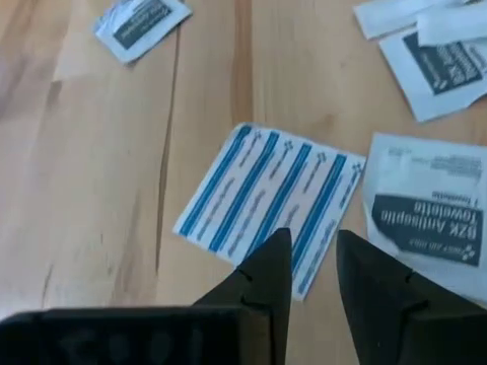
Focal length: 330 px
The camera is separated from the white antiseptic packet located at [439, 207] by 11.8 centimeters.
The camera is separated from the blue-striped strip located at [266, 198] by 13.5 centimeters.
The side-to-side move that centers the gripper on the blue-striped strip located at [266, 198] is 1.8 centimeters left.
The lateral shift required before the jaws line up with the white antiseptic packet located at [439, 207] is 4.5 centimeters right.
